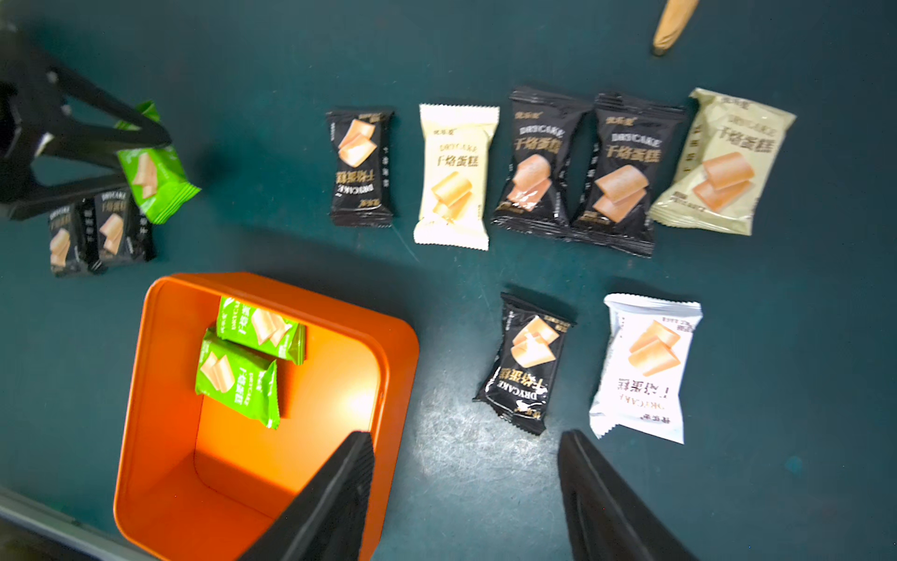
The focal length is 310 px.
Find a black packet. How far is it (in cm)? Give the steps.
Position in the image: (529, 362)
Endpoints: (506, 420), (538, 307)
Size in pixels = √((538 − 506)² + (420 − 307)²) = 117 px
Real size ≈ 7.6 cm
Distance from the camera = focal length × real size ÷ size in pixels = 310 × 7.6 ÷ 117 = 20.1 cm
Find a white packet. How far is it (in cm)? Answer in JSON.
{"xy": [645, 367], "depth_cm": 19.9}
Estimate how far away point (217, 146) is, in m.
0.283
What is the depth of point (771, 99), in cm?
19.8
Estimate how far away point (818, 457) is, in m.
0.193
